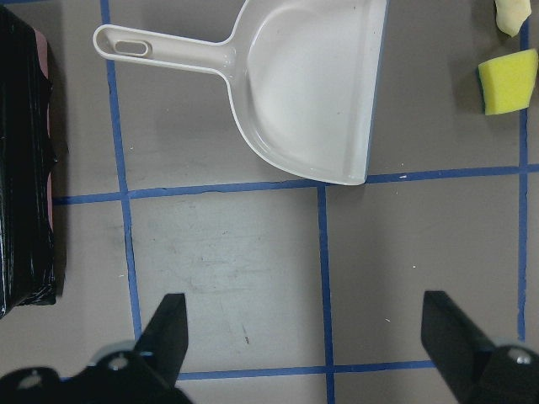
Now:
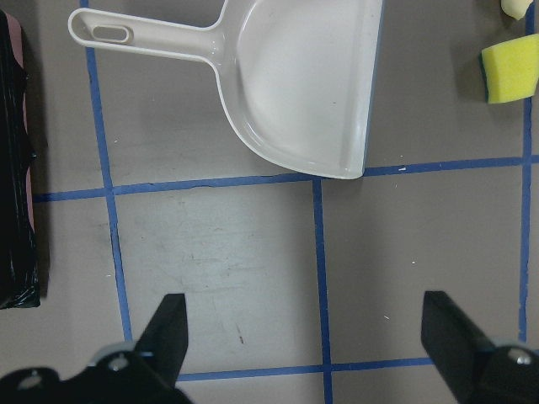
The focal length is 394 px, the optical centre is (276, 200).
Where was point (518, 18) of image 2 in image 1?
[512, 35]
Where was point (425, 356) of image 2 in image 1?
[427, 358]
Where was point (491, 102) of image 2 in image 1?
[488, 113]
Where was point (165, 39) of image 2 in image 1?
[181, 53]
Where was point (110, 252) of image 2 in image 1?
[124, 253]
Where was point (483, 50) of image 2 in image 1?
[480, 65]
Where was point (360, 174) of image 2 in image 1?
[363, 181]
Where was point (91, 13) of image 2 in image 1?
[113, 29]
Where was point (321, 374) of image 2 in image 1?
[323, 375]
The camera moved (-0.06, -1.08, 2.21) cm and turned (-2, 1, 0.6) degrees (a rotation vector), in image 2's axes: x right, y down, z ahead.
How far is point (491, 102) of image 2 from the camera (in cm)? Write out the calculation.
Match in image 1: (488, 113)
Lens distortion: small
With the camera's turn undone = (488, 113) rotated by (2, -1, -0.6) degrees = (480, 97)
Parallax in x = 480 - 491 = -11 px
Pixels from centre = 480 - 276 = 204 px
Depth = (focal length · move right - pixels from centre · move ahead) / parallax = (394 · (-0.06) - 204 · 2.21) / (-11) = (-23.64 - 450.84) / (-11) = -474.48 / (-11) = 43.1 cm
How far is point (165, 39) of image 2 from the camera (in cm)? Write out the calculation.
Match in image 1: (181, 53)
Lens distortion: small
With the camera's turn undone = (181, 53) rotated by (2, -1, -0.6) degrees = (171, 37)
Parallax in x = 171 - 165 = 6 px, too small to triangulate
Depth by eye ≈ 36.2 cm
